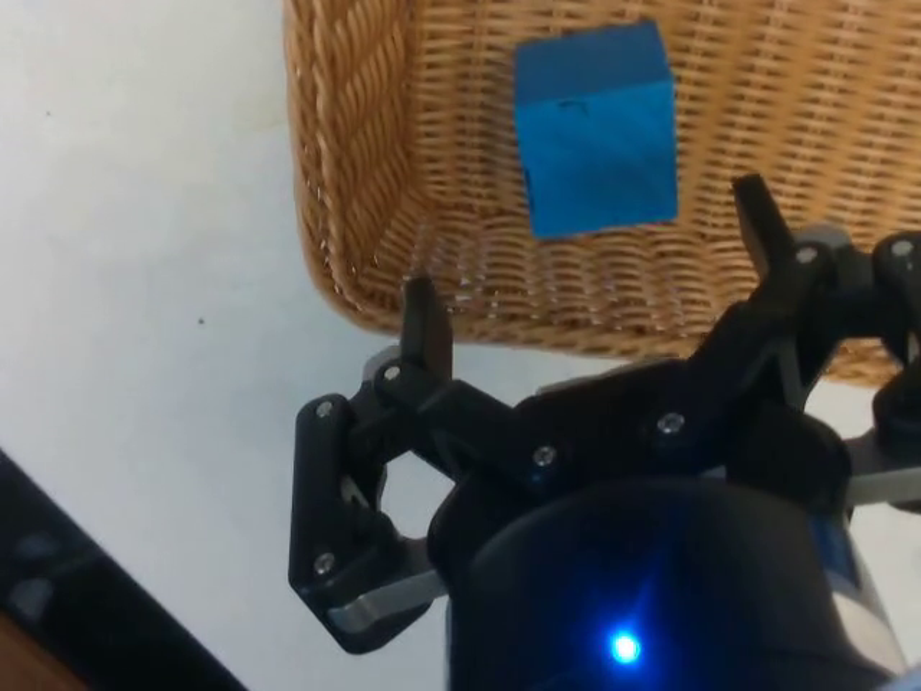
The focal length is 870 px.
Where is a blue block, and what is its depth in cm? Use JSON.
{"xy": [596, 89], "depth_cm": 26.8}
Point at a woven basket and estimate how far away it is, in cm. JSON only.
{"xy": [800, 89], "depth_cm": 31.5}
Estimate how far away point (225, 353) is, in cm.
44.1
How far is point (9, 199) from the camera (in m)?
0.39
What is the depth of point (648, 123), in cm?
27.0
